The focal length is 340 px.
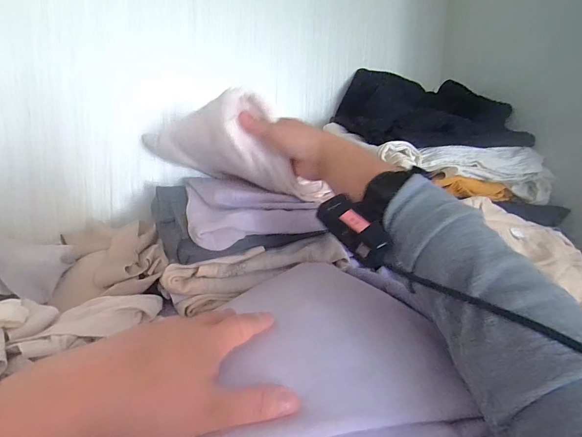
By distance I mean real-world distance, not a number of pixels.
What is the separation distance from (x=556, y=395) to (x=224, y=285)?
1.041ft

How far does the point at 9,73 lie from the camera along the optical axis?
1.548ft

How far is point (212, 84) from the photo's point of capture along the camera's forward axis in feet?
1.91

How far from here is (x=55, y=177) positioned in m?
0.51

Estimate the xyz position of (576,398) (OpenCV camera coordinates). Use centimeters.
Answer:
(14.8, 9.3, 17.6)

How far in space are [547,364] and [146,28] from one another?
62.8cm

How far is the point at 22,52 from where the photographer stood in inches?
18.71

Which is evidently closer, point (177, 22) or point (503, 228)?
point (503, 228)

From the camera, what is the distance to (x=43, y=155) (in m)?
0.50

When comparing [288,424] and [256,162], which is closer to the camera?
[288,424]

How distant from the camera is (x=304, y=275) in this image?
38.2 cm

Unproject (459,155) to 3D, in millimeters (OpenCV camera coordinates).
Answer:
(256, -95, 516)

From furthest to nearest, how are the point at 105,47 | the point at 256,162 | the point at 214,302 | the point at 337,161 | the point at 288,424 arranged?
the point at 105,47, the point at 256,162, the point at 214,302, the point at 337,161, the point at 288,424

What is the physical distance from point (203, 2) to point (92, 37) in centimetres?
18.3

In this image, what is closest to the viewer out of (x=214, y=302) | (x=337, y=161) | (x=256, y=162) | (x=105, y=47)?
(x=337, y=161)

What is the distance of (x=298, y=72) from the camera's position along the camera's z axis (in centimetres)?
64.3

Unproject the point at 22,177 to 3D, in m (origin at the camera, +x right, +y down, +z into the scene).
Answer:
(-0.387, -0.060, 0.491)

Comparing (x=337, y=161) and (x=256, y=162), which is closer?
(x=337, y=161)

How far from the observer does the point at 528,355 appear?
19.9 cm

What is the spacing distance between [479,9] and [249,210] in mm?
656

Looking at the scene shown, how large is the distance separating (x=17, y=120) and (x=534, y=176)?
0.78m

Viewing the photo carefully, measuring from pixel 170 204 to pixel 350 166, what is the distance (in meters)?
0.25

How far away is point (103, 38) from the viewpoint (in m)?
0.51
